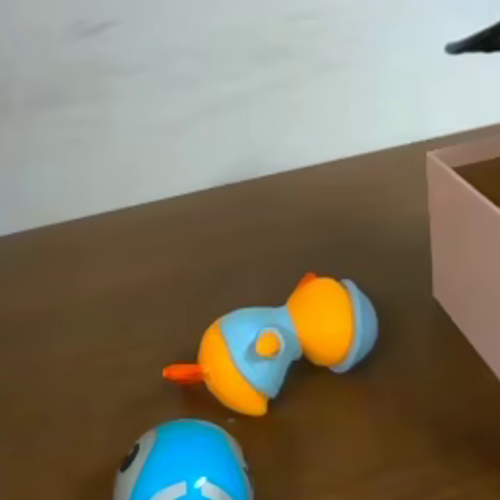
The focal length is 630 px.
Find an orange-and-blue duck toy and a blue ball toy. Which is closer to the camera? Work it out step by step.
Orange-and-blue duck toy: at (318, 330), depth: about 34.7 cm
Blue ball toy: at (181, 483), depth: about 24.9 cm
Compare the depths: 24.9 < 34.7
Closer: blue ball toy
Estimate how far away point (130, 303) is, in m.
0.472
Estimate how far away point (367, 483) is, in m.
0.299
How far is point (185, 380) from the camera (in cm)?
37.0
